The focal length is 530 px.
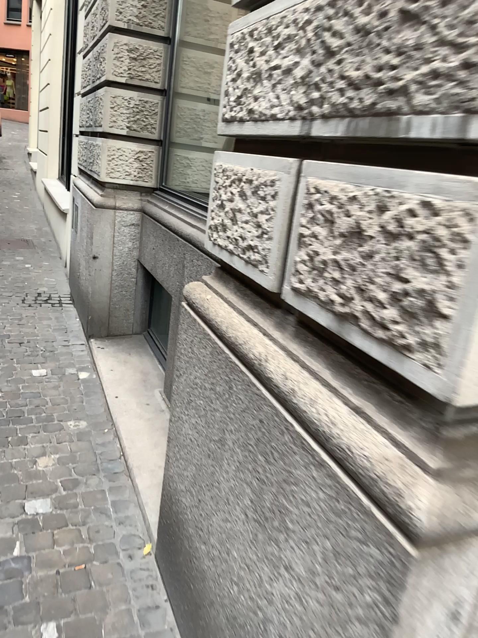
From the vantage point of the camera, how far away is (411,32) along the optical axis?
740mm

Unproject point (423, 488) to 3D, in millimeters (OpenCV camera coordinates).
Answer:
(240, 229, 689)

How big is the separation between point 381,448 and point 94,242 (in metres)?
3.18

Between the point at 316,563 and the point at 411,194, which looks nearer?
the point at 411,194

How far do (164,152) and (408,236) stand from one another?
10.3ft

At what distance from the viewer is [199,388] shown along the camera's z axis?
1458 millimetres

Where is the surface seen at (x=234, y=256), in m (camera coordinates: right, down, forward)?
(-0.01, -0.14, 1.33)

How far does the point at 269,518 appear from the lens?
103 cm

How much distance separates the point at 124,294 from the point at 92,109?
1421 millimetres

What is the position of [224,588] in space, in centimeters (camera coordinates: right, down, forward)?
(-3, 65, 124)

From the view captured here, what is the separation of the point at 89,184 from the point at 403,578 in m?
3.62

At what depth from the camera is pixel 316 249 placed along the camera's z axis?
956 millimetres

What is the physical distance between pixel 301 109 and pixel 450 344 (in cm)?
59

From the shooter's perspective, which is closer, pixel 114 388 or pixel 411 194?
pixel 411 194

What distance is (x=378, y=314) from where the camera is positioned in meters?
0.79

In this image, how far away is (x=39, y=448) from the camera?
2.45 metres

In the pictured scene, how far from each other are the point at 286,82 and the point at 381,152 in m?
0.35

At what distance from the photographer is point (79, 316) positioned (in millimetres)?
3896

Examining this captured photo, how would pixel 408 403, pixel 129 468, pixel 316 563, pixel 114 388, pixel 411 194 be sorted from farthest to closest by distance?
pixel 114 388, pixel 129 468, pixel 316 563, pixel 408 403, pixel 411 194

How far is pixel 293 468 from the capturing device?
3.09 feet

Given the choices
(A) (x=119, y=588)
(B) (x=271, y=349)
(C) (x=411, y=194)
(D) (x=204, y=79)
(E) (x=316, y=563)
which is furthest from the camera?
(D) (x=204, y=79)

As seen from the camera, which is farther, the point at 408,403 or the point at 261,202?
the point at 261,202

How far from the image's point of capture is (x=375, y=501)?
733mm
